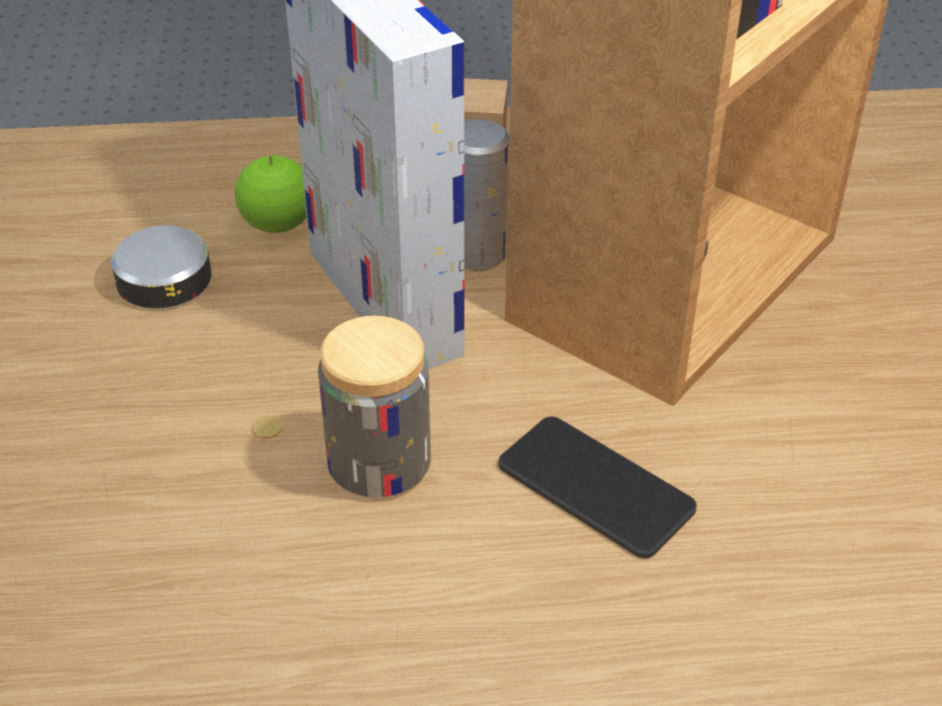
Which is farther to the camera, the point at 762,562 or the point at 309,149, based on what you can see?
the point at 309,149

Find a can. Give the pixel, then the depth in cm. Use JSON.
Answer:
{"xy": [161, 267], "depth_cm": 118.8}

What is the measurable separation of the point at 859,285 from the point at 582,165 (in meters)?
0.342

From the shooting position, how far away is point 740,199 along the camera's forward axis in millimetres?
1299

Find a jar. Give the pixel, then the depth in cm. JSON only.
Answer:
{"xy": [375, 405], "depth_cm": 96.6}

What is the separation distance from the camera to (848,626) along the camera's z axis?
0.950m

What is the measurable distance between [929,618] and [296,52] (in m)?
0.651

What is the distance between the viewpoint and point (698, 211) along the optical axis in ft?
3.218

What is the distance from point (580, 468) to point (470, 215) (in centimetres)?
26.9

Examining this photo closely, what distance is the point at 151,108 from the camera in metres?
2.665

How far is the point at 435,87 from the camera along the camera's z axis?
96.7 cm

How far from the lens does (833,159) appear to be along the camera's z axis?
1.211 m

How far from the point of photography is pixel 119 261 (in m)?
1.195

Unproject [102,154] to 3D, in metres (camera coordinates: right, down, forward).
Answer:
(-0.374, -0.201, 1.379)

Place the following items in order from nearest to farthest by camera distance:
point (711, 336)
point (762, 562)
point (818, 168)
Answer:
1. point (762, 562)
2. point (711, 336)
3. point (818, 168)

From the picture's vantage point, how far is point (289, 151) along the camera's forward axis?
138.5 centimetres

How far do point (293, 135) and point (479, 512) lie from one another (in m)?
0.547

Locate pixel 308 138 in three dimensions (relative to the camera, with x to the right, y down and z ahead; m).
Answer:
(-0.138, -0.182, 1.152)

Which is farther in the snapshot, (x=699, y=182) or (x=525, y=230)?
(x=525, y=230)
